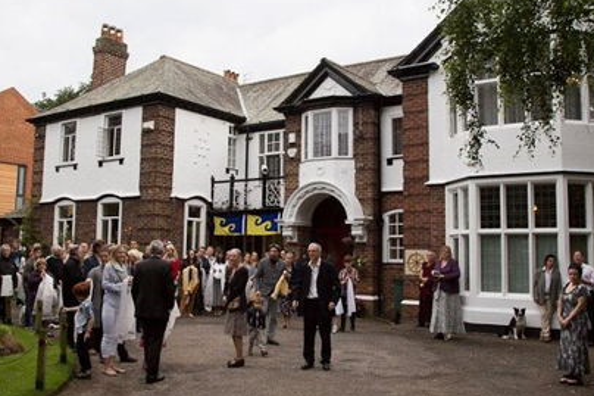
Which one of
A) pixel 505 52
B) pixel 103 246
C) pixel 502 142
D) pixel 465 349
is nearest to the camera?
pixel 505 52

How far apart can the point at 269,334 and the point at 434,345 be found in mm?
3449

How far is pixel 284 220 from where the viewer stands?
67.9ft

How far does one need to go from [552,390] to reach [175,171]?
1561cm

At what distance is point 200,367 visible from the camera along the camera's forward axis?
34.0ft

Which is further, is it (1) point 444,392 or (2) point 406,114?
(2) point 406,114

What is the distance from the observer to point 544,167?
14.9 metres

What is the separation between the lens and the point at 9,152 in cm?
4007

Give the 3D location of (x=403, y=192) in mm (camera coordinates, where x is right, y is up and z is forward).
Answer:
(3044, 175, 18401)

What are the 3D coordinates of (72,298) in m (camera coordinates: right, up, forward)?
(-3.72, -1.65, 10.51)

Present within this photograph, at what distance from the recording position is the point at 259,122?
78.7 feet

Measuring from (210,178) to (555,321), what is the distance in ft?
43.0

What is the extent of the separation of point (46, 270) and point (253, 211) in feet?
31.6

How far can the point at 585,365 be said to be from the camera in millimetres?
9996

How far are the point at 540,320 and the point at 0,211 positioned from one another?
34.8 meters

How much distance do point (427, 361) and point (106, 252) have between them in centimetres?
586

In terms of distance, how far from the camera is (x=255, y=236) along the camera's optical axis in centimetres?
2346

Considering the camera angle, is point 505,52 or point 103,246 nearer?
point 505,52

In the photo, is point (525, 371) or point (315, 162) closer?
point (525, 371)

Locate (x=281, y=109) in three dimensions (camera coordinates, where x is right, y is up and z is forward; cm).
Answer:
(-53, 301, 2168)

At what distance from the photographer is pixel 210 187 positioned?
23496 mm

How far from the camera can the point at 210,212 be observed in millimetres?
23382

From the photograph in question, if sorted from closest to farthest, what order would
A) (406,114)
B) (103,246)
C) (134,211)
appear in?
1. (103,246)
2. (406,114)
3. (134,211)
